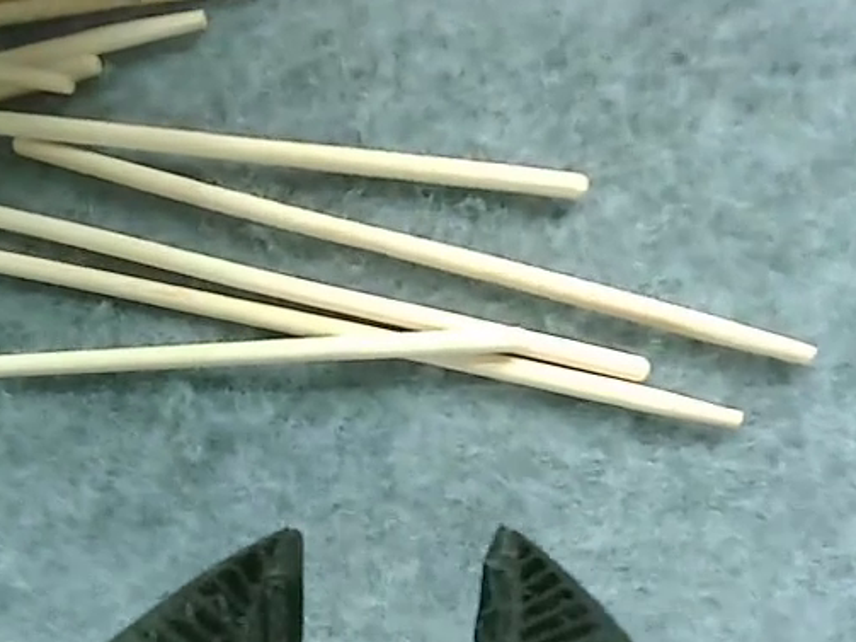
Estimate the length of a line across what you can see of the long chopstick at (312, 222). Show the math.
Real size ≈ 19.3 cm
Opposite edges: (16, 144), (814, 355)
Size in the image = √((814 − 16)² + (355 − 144)²) = 825 px
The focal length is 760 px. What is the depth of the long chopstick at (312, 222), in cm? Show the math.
Depth = focal length × real size ÷ size in the image = 760 × 19.3 ÷ 825 = 17.8 cm
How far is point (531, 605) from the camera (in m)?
0.108
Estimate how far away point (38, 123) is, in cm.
19.0
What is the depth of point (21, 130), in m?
0.191
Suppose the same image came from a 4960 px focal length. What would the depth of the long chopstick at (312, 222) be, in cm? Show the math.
Depth = focal length × real size ÷ size in the image = 4960 × 19.3 ÷ 825 = 116.0 cm
